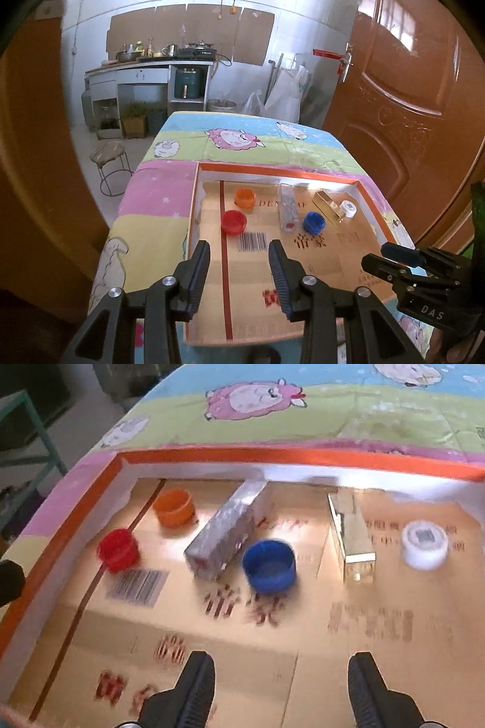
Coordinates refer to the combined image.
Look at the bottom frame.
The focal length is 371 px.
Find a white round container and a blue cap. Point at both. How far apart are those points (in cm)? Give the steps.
White round container: at (423, 544), depth: about 20.5 cm
Blue cap: at (268, 565), depth: about 21.7 cm
Offset across the image: about 9.1 cm
Depth offset = 21.7 - 20.5 = 1.2 cm
Total distance = sqrt(offset across the image^2 + depth offset^2) = sqrt(9.1^2 + 1.2^2) = 9.2 cm
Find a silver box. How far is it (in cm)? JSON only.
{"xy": [230, 532], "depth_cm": 22.3}
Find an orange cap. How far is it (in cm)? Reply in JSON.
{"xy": [174, 507], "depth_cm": 27.1}
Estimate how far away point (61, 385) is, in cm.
217.7
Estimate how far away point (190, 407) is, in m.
0.40
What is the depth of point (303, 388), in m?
0.39
